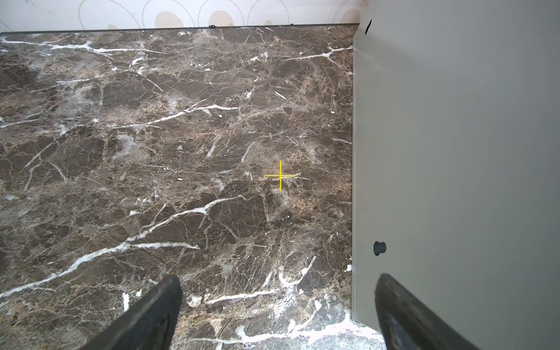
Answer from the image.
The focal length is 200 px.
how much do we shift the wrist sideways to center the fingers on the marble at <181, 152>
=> left: 14.4 cm
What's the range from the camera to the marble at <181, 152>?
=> 30.3 cm
